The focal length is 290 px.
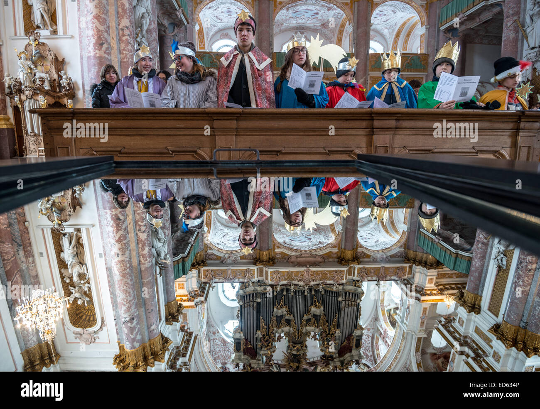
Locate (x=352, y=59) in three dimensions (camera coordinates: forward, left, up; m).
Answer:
(4.42, -1.26, 2.22)

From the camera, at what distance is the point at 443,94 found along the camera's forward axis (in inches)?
134

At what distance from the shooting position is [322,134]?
3.30 meters

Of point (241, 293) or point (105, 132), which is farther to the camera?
point (105, 132)

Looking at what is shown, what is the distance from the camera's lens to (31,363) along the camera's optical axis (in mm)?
557

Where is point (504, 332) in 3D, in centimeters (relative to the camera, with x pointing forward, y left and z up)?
(103, -84, -46)

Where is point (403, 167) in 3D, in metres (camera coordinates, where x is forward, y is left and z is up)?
(1.28, -0.59, 0.17)

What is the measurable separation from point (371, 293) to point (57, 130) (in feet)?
11.6

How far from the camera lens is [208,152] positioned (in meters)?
3.26

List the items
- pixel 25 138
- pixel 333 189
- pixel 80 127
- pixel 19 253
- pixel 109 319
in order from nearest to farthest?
pixel 19 253, pixel 109 319, pixel 333 189, pixel 80 127, pixel 25 138

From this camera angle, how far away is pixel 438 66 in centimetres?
396

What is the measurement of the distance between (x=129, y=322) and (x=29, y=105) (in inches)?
195

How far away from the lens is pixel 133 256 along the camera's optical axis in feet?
3.71

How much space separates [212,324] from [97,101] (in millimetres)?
3908

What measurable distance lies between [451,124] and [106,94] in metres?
4.24

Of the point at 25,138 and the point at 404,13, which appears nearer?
the point at 25,138

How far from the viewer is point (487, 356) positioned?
30.2 inches

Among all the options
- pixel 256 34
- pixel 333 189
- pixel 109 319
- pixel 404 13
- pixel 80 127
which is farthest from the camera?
pixel 404 13

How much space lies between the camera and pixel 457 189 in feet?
2.42

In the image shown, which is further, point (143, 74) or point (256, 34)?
point (256, 34)

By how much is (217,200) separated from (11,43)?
5.36 m

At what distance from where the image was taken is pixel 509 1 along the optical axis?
6.94 meters

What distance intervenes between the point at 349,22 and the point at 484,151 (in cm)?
881
